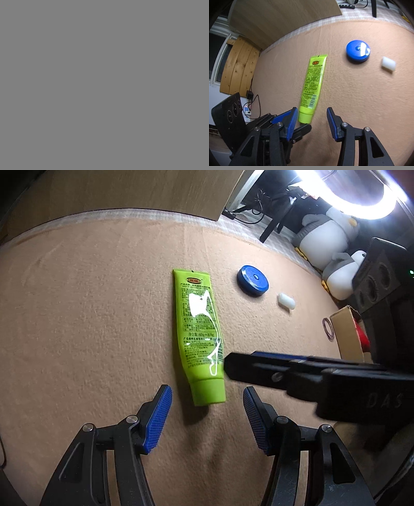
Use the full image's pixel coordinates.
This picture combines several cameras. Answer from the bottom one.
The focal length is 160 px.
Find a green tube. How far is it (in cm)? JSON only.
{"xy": [199, 330], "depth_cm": 14.5}
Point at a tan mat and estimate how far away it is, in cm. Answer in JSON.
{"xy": [91, 325], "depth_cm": 12.0}
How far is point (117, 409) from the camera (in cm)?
10.9
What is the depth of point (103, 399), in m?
0.107
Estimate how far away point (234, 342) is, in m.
0.173
